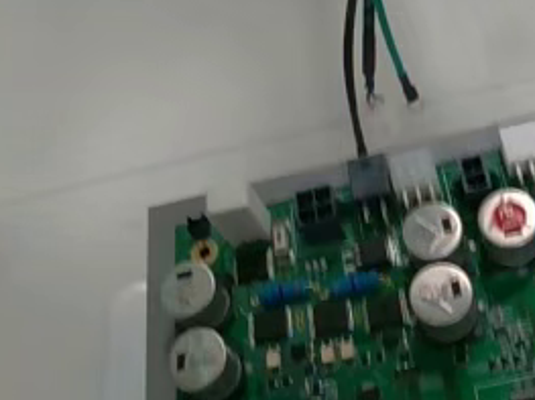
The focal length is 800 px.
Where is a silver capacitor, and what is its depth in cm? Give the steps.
Pixel: (511, 224)
Opposite edges: (509, 189), (509, 264)
Apparent size = 264 - 189 = 75 px
Actual size ≈ 2.2 cm
Distance = focal length * actual size / apparent size = 800 * 2.2 / 75 = 23.5 cm
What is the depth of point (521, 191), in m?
0.247
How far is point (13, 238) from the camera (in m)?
0.466
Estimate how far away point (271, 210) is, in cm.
26.5
